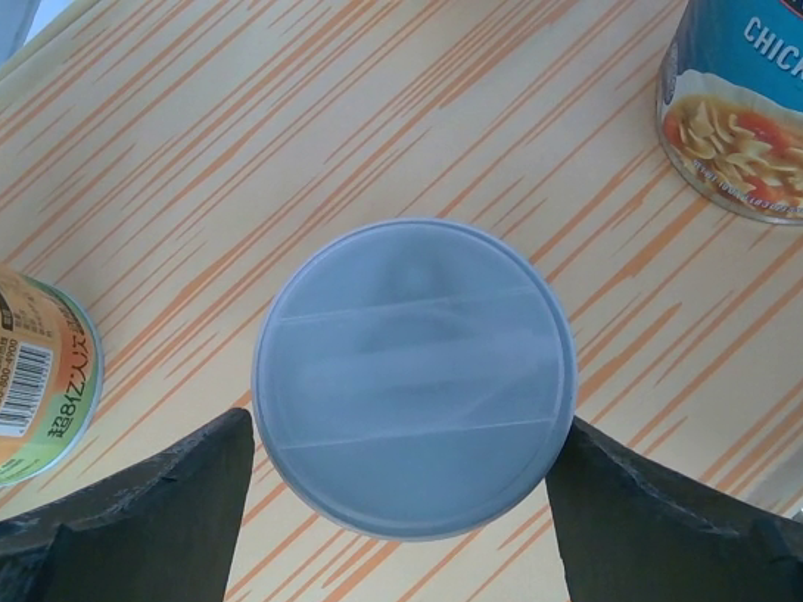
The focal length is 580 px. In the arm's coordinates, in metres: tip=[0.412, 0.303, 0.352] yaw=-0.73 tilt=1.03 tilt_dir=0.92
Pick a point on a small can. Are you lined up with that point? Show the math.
Small can: pixel (13, 352)
Where the gripper would land, going straight down: (397, 417)
Gap right in the picture ≈ -0.109 m
Gap up in the picture ≈ 0.018 m
Picture right, in the arm's axes = (cos(yaw), sin(yaw)) = (cos(-0.73), sin(-0.73)) = (0.745, -0.667)
Picture up, in the arm's axes = (-sin(yaw), cos(yaw)) = (0.667, 0.745)
Move = gap right × picture right + gap up × picture up = -0.109 × (0.745, -0.667) + 0.018 × (0.667, 0.745) = (-0.069, 0.086) m
Target = tip + move = (0.412, 0.303) + (-0.069, 0.086) = (0.343, 0.389) m
Distance to move = √((-0.069)² + 0.086²) = 0.110 m
Lined up (within 0.02 m)? 0.110 ≥ 0.02, so no
